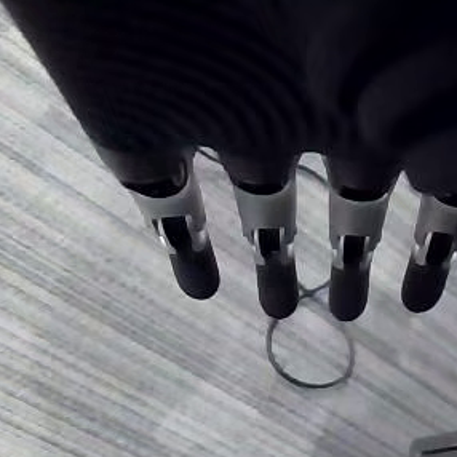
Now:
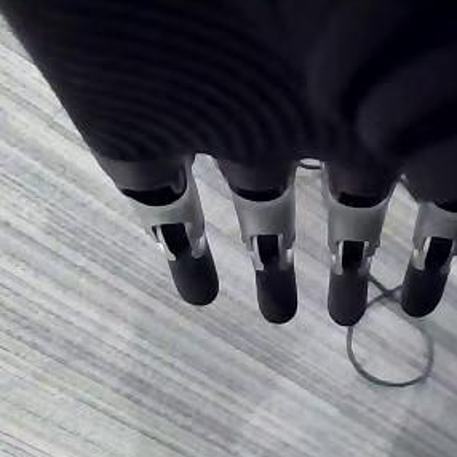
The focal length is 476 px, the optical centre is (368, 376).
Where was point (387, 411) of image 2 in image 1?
[308, 412]
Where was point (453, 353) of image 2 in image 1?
[374, 355]
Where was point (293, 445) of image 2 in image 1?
[209, 448]
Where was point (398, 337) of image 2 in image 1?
[319, 339]
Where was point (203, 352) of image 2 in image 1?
[110, 353]
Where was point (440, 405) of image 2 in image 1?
[362, 406]
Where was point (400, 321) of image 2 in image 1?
[321, 322]
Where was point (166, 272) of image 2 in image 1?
[69, 268]
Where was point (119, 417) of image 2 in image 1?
[13, 423]
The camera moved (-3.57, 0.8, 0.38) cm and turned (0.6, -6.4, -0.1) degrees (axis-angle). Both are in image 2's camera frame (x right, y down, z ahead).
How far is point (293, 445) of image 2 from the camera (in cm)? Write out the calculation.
Same point in image 1: (209, 448)
Lens distortion: small
Without the rotation = (209, 448) rotated by (-0.6, 6.4, 0.1) degrees = (266, 451)
Parallax in x = 266 − 293 = -27 px
Pixels from centre = 266 − 368 = -102 px
Depth = (focal length × move right − pixels from centre × move ahead) ÷ parallax = (476 × (-3.57) − (-102) × 0.38) ÷ (-27) = (-1699.32 − (-38.76)) ÷ (-27) = -1660.56 ÷ (-27) = 61.5 cm
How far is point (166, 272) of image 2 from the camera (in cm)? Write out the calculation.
Same point in image 1: (69, 268)
Lens distortion: small
Without the rotation = (69, 268) rotated by (-0.6, 6.4, 0.1) degrees = (139, 279)
Parallax in x = 139 − 166 = -27 px
Pixels from centre = 139 − 368 = -229 px
Depth = (focal length × move right − pixels from centre × move ahead) ÷ parallax = (476 × (-3.57) − (-229) × 0.38) ÷ (-27) = (-1699.32 − (-87.02)) ÷ (-27) = -1612.3 ÷ (-27) = 59.7 cm
